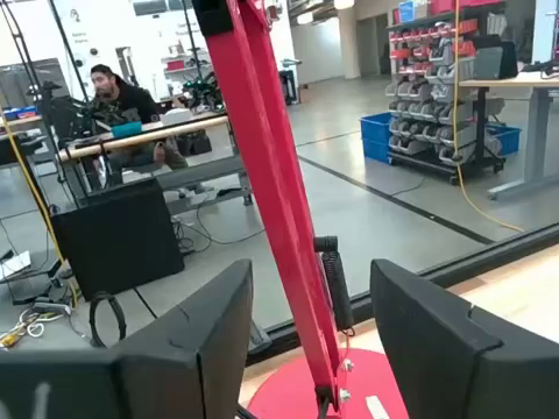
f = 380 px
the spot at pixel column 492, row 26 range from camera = 2.67 m.
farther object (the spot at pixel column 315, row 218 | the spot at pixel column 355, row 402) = The spot at pixel column 315, row 218.
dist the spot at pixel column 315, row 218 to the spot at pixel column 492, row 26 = 1.87 m.
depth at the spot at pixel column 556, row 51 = 4.89 m.
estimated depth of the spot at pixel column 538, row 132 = 2.63 m.
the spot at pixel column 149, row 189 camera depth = 2.19 m.
